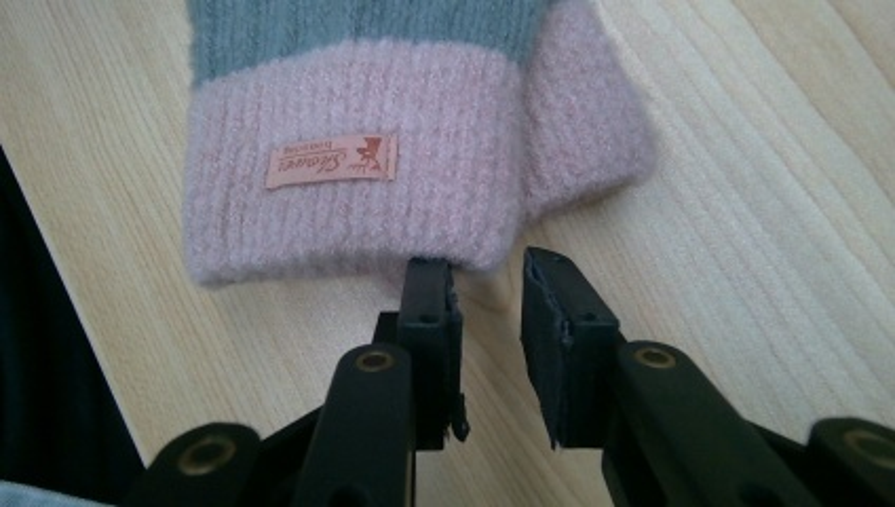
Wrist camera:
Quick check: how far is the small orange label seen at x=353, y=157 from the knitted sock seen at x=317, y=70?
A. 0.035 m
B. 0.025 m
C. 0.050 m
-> B
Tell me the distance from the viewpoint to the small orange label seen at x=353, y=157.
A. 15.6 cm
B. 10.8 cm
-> B
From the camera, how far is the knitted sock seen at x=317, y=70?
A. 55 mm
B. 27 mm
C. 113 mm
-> C
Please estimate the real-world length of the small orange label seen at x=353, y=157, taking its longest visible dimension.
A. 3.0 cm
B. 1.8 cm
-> A
